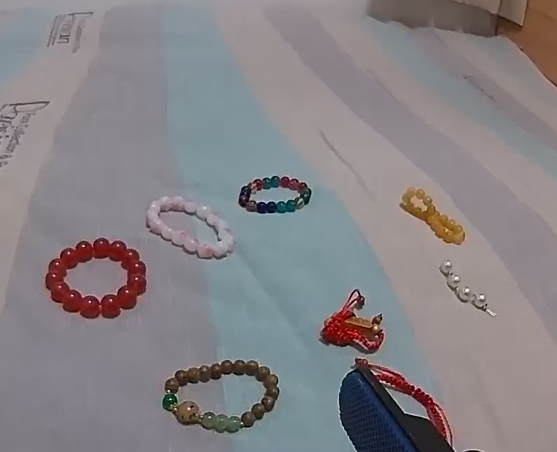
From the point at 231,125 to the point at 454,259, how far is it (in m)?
0.325

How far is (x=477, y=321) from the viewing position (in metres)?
0.331

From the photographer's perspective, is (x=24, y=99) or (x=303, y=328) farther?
(x=24, y=99)

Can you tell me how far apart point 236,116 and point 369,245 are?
0.301 m

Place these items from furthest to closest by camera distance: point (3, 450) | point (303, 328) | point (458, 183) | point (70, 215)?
point (458, 183) > point (70, 215) > point (303, 328) > point (3, 450)

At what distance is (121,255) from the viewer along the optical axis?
1.013 ft

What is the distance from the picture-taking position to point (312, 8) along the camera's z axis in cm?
124.7

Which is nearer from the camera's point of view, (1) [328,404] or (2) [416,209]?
(1) [328,404]

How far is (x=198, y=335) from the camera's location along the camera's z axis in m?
0.272

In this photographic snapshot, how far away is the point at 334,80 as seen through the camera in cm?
81.6

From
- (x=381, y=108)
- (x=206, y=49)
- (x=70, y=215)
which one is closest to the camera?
(x=70, y=215)

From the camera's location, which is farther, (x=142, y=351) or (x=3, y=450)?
(x=142, y=351)

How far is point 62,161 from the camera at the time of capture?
0.422 m

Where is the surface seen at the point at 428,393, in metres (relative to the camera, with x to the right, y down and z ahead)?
(0.108, 0.108, 0.268)

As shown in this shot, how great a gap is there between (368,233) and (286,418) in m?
0.204

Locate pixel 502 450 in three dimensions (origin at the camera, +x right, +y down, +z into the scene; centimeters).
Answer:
(16.2, 14.1, 23.8)

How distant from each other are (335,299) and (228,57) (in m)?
0.665

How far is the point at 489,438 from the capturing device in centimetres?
24.5

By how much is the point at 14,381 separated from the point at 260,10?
1.197 meters

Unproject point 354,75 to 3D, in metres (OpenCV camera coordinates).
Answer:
(0.172, -0.312, 0.870)

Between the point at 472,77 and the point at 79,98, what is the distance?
100.5 cm

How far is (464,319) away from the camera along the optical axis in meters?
0.330

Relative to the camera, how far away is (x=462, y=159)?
0.600 m
